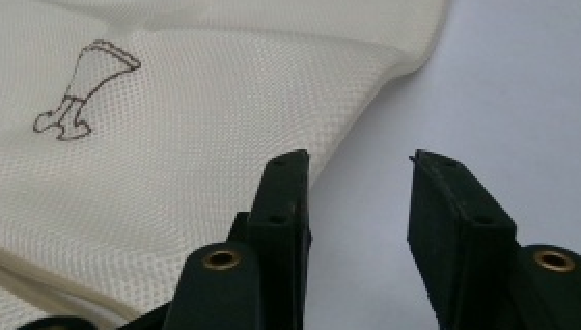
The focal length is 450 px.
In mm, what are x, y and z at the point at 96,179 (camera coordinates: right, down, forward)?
(-105, 8, 252)

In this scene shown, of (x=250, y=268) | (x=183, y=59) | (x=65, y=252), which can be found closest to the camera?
(x=250, y=268)

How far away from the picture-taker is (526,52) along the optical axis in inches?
11.56

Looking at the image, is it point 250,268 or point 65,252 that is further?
point 65,252

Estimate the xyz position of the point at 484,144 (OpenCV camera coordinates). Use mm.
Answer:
(107, -12, 243)

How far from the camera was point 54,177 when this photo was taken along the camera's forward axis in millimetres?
255

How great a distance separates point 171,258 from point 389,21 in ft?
0.741

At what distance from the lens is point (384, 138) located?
0.832 ft

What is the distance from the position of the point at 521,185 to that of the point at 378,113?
0.295 feet

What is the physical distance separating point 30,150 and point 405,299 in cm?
22.6

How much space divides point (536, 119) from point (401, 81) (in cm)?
8.3

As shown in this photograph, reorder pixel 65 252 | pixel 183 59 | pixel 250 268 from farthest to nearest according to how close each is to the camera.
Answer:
1. pixel 183 59
2. pixel 65 252
3. pixel 250 268

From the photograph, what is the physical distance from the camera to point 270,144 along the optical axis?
23.9cm

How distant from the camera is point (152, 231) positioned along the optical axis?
8.70 inches

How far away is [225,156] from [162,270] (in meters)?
0.074

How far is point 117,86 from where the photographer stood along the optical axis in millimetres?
290

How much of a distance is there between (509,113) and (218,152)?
17.0 cm

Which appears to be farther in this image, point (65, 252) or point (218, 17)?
point (218, 17)

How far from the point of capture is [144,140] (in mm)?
268

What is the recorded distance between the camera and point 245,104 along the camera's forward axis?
26.3 cm

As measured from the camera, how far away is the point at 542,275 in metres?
0.065

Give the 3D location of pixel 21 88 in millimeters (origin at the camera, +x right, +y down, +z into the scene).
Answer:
(-181, -52, 317)
